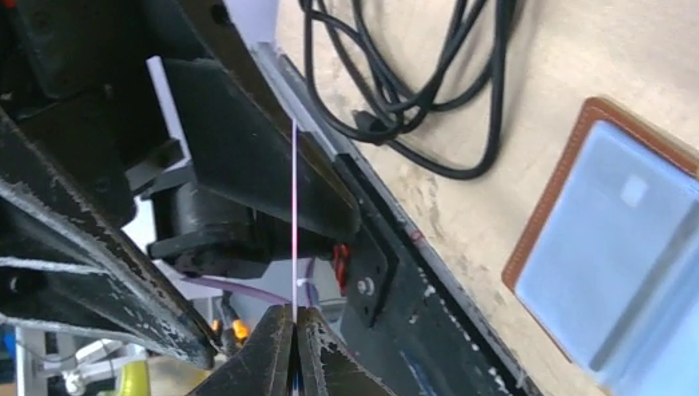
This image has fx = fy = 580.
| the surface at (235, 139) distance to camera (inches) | 7 |
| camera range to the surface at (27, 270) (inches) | 7 |
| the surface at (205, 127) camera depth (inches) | 8 |
